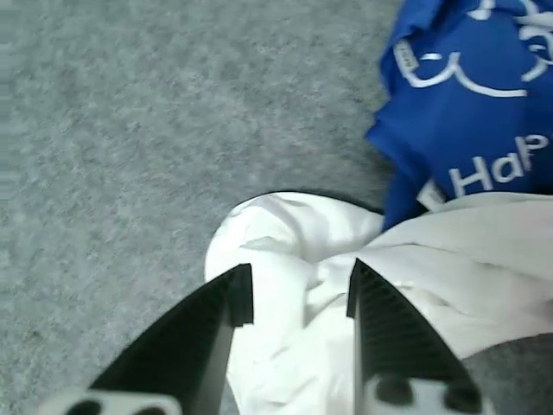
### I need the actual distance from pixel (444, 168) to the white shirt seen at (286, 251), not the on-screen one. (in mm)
92 millimeters.

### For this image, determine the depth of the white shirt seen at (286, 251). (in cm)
21.5 centimeters.

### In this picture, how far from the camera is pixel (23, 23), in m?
0.261 meters.

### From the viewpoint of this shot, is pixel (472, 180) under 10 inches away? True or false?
True.

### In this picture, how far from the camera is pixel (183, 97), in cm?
25.4 centimeters.

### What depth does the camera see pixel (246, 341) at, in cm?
21.6 centimeters.

